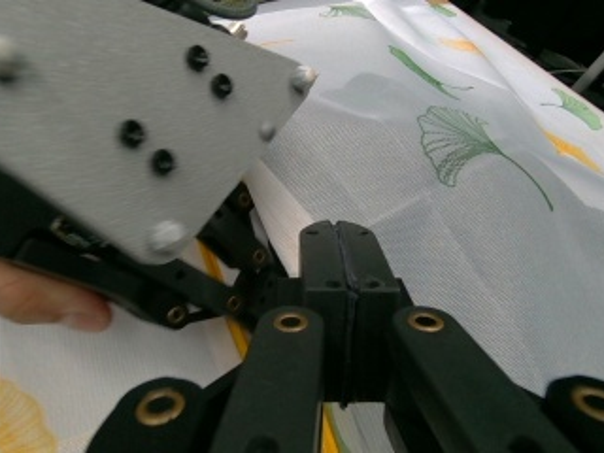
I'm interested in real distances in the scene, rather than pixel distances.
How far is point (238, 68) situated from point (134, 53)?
0.022 m

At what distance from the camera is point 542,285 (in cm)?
24.7

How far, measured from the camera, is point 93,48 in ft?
0.218

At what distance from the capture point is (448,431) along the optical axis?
67mm

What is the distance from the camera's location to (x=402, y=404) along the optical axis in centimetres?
9.1

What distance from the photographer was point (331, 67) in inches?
12.30

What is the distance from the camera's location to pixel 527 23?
1.664 metres

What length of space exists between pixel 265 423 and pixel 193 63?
0.064 m

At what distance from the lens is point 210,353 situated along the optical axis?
0.183 meters

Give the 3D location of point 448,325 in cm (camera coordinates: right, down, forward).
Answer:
(3.1, 2.1, 8.7)

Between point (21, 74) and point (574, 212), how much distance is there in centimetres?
32.9

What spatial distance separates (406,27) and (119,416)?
1.326 ft

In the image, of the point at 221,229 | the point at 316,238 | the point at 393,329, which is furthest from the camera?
the point at 221,229

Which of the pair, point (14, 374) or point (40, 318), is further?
point (14, 374)

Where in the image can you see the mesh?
(467, 218)

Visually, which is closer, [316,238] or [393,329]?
[393,329]

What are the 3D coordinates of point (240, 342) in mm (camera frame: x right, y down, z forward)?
(-28, 52, 185)

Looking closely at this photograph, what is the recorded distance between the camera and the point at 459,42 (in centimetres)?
39.0
